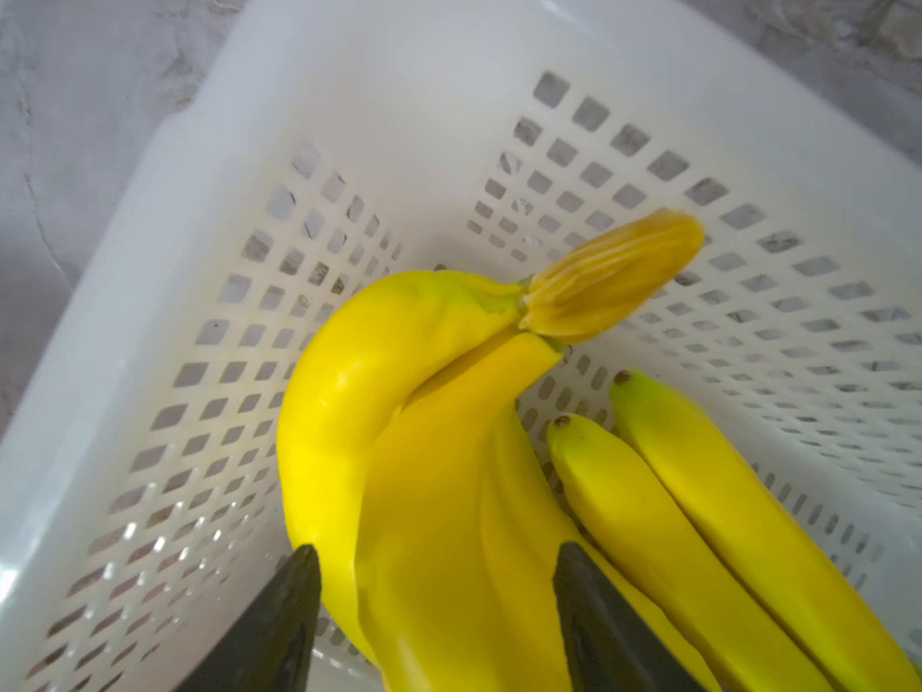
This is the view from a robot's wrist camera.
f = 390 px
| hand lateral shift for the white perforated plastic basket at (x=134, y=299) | left by 58 millimeters |
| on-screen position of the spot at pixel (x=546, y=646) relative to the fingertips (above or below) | below |
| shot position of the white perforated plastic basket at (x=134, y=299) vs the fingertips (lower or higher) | higher |
